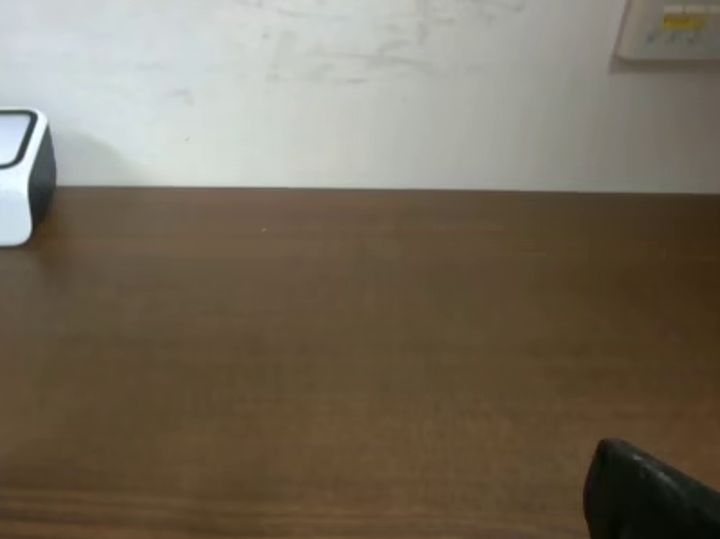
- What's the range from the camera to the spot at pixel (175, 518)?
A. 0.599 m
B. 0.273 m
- B. 0.273 m
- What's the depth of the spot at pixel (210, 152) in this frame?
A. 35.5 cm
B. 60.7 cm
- B. 60.7 cm
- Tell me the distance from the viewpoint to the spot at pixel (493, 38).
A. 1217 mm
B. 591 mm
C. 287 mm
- B. 591 mm
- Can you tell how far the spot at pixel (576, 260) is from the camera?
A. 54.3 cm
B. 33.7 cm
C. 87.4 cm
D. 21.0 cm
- A. 54.3 cm
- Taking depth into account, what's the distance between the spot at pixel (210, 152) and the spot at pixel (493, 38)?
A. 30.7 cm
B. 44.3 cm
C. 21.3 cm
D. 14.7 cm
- A. 30.7 cm
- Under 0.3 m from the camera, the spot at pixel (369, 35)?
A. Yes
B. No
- B. No
